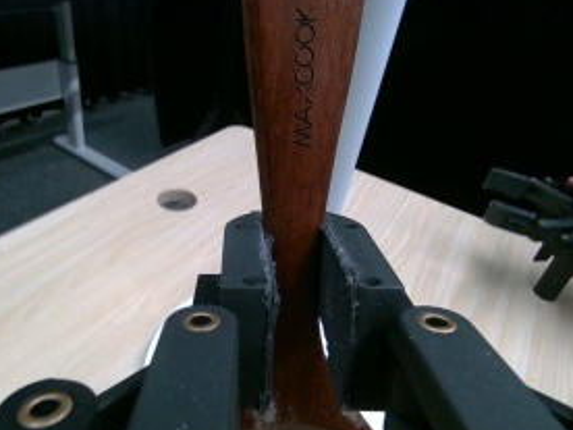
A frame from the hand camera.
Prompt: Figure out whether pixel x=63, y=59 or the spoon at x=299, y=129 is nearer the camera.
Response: The spoon at x=299, y=129.

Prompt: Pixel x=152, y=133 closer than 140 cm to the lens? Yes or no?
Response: No.

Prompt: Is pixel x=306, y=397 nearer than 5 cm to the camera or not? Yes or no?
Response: No.

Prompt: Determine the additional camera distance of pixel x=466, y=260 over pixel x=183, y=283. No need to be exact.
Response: 12 cm.

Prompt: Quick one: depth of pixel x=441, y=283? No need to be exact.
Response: 51 cm.

